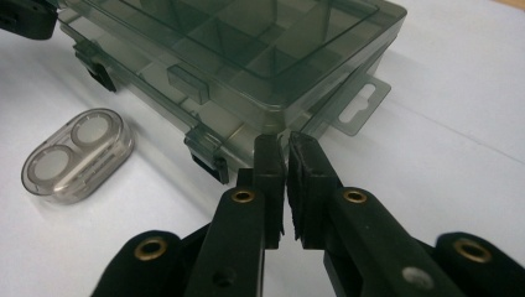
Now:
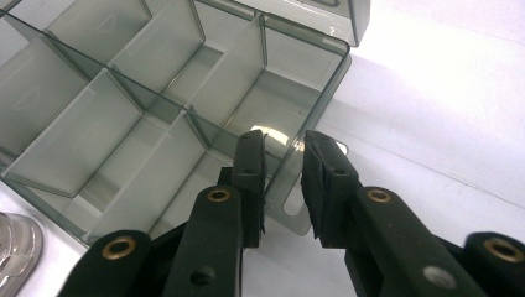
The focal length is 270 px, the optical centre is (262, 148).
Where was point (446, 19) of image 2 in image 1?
[471, 28]
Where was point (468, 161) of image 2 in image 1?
[482, 128]
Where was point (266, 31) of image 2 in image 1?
[331, 11]
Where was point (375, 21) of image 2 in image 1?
[412, 24]
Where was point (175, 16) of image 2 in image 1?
out of view
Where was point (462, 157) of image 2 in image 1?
[477, 124]
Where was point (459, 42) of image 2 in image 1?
[481, 45]
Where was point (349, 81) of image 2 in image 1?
[388, 62]
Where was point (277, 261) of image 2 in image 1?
hidden
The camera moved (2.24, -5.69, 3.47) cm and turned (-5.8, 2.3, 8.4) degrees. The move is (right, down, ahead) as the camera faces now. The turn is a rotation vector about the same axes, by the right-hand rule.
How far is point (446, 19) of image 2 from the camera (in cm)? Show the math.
In image 1: (471, 28)
Lens distortion: small
With the camera's turn undone = (471, 28) rotated by (5.8, -2.3, -8.4) degrees = (443, -32)
Parallax in y = -32 - 19 = -51 px
Pixels from centre = -32 - 148 = -180 px
Depth = (focal length * move down - pixels from centre * move ahead) / parallax = (270 * (-5.69) - (-180) * 3.47) / (-51) = (-1536.3 - (-624.6)) / (-51) = -911.7 / (-51) = 17.9 cm
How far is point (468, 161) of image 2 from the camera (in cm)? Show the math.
In image 1: (482, 128)
Lens distortion: small
With the camera's turn undone = (482, 128) rotated by (5.8, -2.3, -8.4) degrees = (461, 70)
Parallax in y = 70 - 161 = -91 px
Pixels from centre = 70 - 148 = -78 px
Depth = (focal length * move down - pixels from centre * move ahead) / parallax = (270 * (-5.69) - (-78) * 3.47) / (-91) = (-1536.3 - (-270.66)) / (-91) = -1265.64 / (-91) = 13.9 cm
